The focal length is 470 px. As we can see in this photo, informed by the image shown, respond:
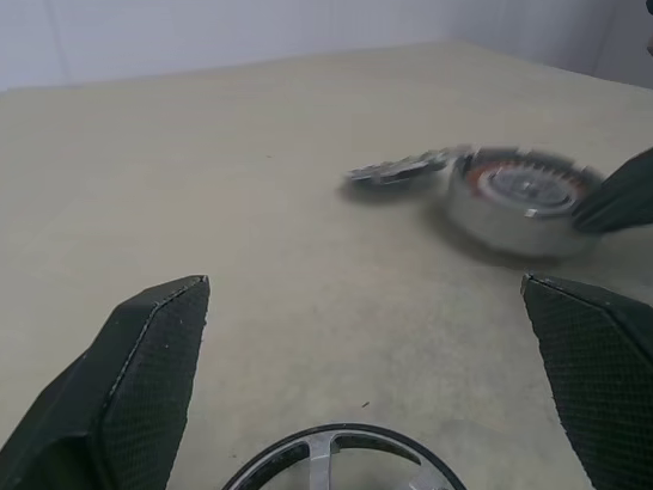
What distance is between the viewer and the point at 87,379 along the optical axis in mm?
62

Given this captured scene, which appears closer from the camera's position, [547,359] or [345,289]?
[547,359]

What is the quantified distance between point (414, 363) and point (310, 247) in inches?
3.72

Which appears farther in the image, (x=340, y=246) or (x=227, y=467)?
(x=340, y=246)

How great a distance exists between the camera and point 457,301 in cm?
22.3

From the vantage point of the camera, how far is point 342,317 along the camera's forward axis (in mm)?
214

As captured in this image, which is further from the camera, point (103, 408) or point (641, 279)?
point (641, 279)

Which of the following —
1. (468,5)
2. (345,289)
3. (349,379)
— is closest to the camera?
(349,379)

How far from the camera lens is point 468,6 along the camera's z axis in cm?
84.2

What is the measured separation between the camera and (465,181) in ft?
0.895

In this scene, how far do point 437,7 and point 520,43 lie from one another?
0.207 meters

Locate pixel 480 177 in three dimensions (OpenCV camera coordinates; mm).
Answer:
(88, -39, 276)

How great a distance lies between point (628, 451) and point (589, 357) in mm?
15

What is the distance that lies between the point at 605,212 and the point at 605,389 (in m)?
0.177

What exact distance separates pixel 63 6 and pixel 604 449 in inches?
25.70

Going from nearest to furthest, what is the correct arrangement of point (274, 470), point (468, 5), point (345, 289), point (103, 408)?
point (103, 408) < point (274, 470) < point (345, 289) < point (468, 5)

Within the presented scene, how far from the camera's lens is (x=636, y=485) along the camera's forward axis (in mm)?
68

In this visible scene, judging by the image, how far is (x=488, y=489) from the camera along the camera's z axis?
0.147m

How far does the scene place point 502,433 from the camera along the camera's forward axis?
165 mm

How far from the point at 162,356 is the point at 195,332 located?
1.8 centimetres

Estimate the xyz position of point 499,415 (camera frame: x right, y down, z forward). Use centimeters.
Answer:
(6.2, 6.1, 17.1)

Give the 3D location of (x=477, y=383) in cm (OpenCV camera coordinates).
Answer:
(5.8, 5.3, 18.4)

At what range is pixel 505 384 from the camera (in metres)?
0.183
